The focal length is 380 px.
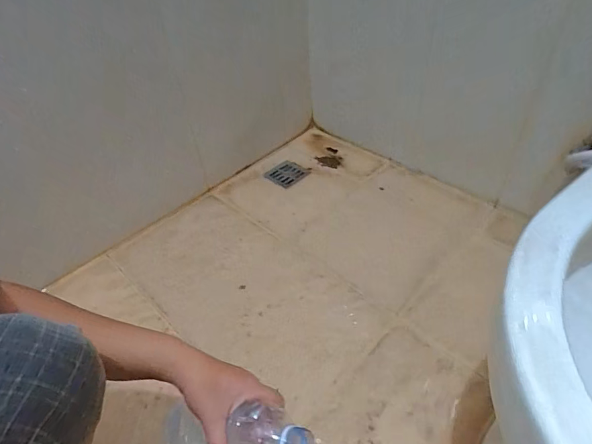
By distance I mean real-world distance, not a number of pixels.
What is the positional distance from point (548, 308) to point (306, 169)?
0.842 m

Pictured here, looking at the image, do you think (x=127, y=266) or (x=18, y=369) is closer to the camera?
(x=18, y=369)

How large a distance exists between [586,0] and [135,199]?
115.4 centimetres

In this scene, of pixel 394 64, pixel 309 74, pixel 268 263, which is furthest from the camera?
pixel 309 74

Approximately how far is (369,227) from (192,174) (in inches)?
21.58

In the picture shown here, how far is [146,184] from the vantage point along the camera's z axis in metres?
1.110

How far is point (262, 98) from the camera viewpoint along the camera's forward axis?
51.73 inches

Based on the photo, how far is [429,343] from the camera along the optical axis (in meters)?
0.681

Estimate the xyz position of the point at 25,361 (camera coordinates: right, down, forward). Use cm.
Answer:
(-17.1, 8.8, 24.2)

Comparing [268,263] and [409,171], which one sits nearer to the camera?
[268,263]

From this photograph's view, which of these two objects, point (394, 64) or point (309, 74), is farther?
point (309, 74)

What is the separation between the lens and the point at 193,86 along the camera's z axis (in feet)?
4.440

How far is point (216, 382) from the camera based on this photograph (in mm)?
406

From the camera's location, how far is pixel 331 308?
2.452 feet

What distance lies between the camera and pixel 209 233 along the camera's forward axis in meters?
0.924

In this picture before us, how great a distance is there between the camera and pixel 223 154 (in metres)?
1.597

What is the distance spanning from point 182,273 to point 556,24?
943 mm

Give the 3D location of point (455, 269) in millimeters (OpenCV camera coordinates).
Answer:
(332, 99, 802)

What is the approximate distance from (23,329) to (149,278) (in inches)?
22.81

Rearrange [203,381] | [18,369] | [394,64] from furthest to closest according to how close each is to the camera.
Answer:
[394,64] > [203,381] > [18,369]

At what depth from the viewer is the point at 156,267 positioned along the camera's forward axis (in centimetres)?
85.6

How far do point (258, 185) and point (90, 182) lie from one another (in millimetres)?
466

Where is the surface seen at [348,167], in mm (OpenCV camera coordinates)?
(148, -155, 1093)
